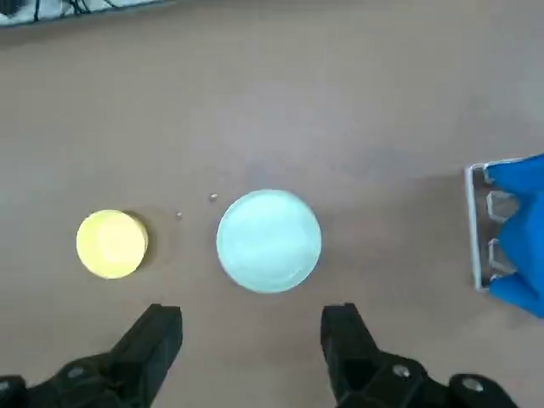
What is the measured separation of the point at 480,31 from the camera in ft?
1.823

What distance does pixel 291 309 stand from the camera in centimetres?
61.2

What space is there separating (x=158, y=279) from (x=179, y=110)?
0.310 metres

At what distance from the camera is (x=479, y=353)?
616 millimetres

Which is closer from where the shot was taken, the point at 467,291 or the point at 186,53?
the point at 186,53

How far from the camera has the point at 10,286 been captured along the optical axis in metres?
0.616

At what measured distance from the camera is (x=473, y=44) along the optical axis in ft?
1.832

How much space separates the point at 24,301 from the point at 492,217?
879 mm

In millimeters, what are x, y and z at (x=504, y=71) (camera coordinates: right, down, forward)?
(397, -235, 563)

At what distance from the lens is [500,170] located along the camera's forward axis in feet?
1.685

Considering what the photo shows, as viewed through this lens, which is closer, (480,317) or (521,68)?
(521,68)

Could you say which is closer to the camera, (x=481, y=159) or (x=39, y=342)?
(x=481, y=159)

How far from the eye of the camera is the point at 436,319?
2.001 feet

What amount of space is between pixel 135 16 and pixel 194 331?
575 millimetres

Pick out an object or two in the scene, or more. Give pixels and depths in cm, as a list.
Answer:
- small yellow dish (110, 244): 59.8 cm
- pale aqua IKEA plate (268, 240): 59.8 cm
- blue cloth (519, 229): 47.0 cm

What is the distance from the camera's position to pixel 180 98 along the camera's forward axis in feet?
1.889

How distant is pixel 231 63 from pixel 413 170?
371 millimetres

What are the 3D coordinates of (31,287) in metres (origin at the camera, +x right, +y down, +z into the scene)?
(-0.461, 0.152, 0.616)
